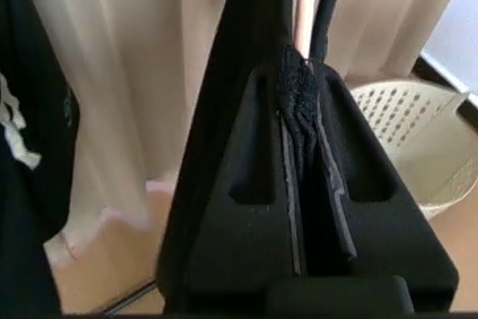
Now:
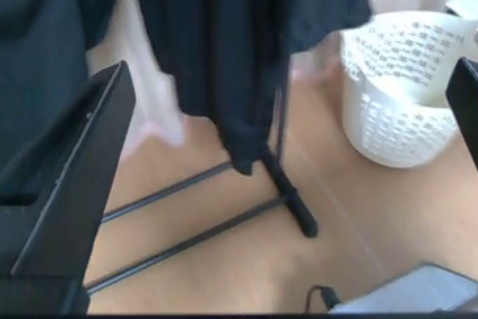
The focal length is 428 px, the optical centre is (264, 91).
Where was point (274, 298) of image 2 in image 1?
out of view
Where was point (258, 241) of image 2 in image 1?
out of view
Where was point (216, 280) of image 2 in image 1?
out of view
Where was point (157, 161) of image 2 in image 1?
[119, 253]
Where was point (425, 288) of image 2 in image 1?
out of view
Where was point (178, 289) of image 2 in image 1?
out of view
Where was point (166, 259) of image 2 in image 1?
out of view
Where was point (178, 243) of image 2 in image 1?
out of view
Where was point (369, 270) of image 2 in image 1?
out of view
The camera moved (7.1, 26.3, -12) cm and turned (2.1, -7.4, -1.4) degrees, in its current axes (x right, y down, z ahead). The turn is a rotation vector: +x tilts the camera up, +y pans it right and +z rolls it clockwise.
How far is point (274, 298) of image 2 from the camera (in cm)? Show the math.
Match in image 1: out of view, so can't triangulate
Estimated depth ≈ 104.0 cm
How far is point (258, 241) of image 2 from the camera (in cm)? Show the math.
Match in image 1: out of view, so can't triangulate
Estimated depth ≈ 113.9 cm
